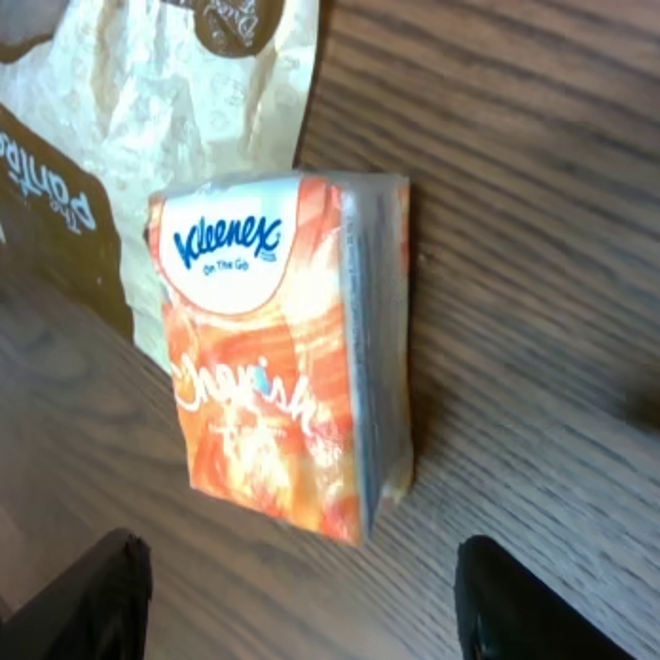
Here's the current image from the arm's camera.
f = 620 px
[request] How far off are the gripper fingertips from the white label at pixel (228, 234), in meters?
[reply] 0.063 m.
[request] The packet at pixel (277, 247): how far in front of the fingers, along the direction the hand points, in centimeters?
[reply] 4.0 cm.
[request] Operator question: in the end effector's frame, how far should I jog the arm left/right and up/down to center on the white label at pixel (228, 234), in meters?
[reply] Left 0.017 m; up 0.040 m.
